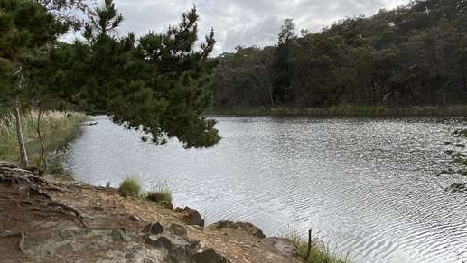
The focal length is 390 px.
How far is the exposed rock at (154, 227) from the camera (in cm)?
436.3
